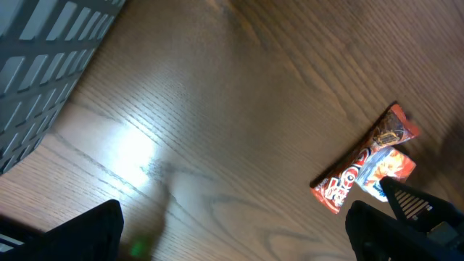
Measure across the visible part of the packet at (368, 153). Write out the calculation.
True size ≈ 17.0 cm
Opposite edges: (320, 201), (405, 118)
Size in pixels = √((405 − 320)² + (201 − 118)²) = 119 px
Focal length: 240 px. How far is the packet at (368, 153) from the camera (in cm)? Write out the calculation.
Depth = focal length × true size ÷ size in pixels = 240 × 17.0 ÷ 119 = 34.3 cm
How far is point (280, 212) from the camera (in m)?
0.373
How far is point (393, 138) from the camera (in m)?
0.320
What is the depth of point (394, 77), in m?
0.329
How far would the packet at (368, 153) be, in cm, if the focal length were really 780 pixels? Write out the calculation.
Depth = focal length × true size ÷ size in pixels = 780 × 17.0 ÷ 119 = 111.4 cm
